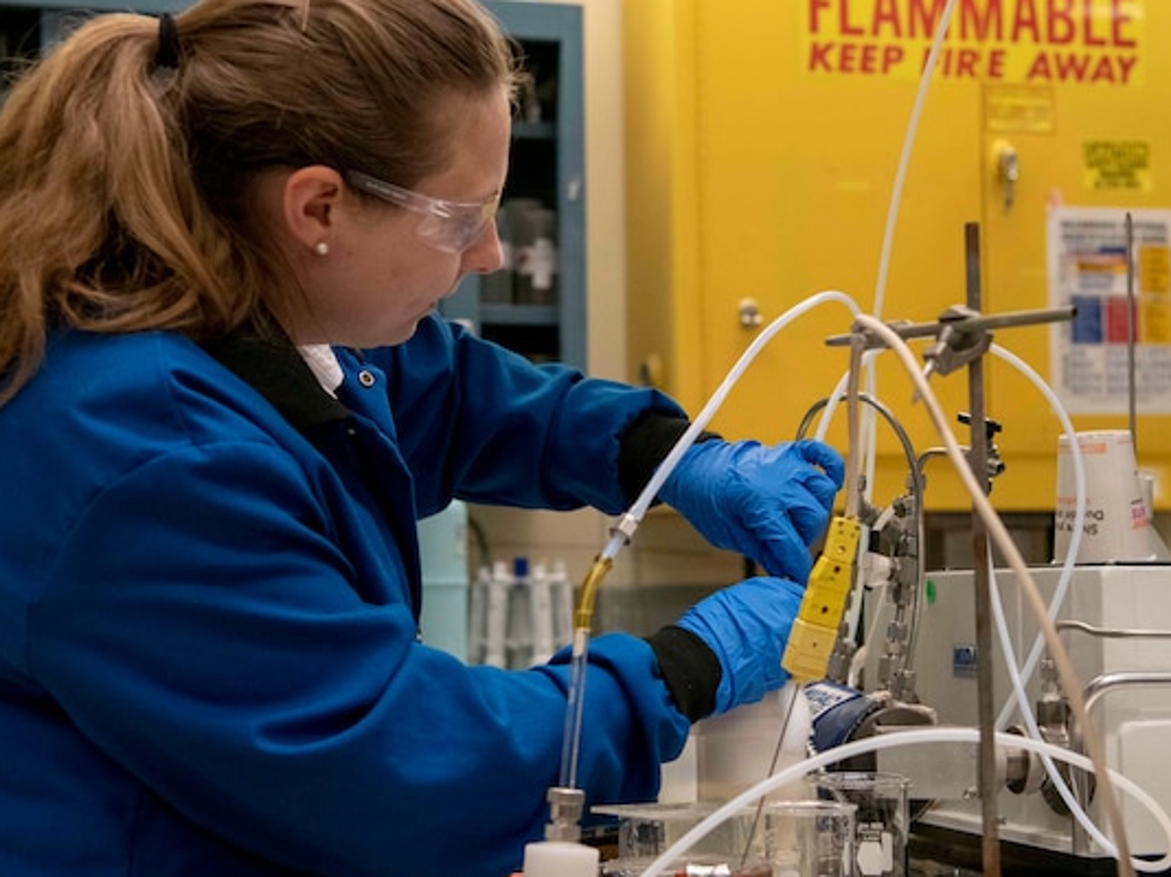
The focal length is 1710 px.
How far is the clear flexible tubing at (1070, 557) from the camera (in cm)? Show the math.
Endpoints: (1019, 355), (1026, 731)
True size ~ 28.5 cm
Apparent size = sqrt((1026 - 1019)**2 + (731 - 355)**2) = 376 px
Distance = focal length * true size / apparent size = 1710 * 28.5 / 376 = 129.6 cm
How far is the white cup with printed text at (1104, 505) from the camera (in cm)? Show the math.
Endpoints: (1103, 430), (1103, 564)
True size ~ 10.8 cm
Apparent size = 564 - 430 = 134 px
Distance = focal length * true size / apparent size = 1710 * 10.8 / 134 = 137.8 cm
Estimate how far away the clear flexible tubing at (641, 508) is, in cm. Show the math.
Endpoints: (847, 295), (560, 780)
True size ~ 34.3 cm
Apparent size = sqrt((847 - 560)**2 + (780 - 295)**2) = 564 px
Distance = focal length * true size / apparent size = 1710 * 34.3 / 564 = 104.0 cm
